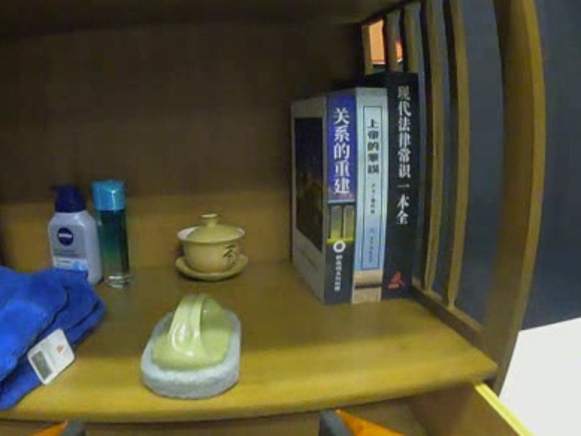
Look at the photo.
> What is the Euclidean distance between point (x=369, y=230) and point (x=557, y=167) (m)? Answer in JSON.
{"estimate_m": 0.976}
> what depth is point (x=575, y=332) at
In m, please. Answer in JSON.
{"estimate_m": 0.724}
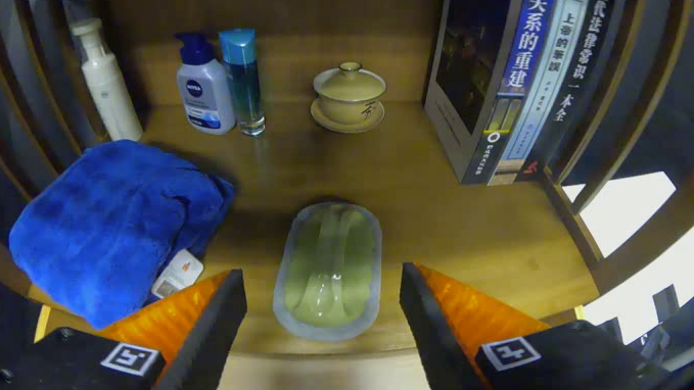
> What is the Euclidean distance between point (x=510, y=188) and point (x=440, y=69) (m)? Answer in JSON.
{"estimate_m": 0.191}
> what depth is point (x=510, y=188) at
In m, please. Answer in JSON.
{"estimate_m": 0.353}
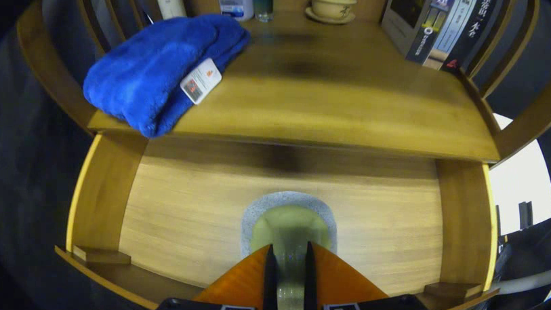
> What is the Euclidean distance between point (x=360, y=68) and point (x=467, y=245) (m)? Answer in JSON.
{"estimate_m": 0.318}
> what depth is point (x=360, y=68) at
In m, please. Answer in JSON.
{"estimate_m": 0.257}
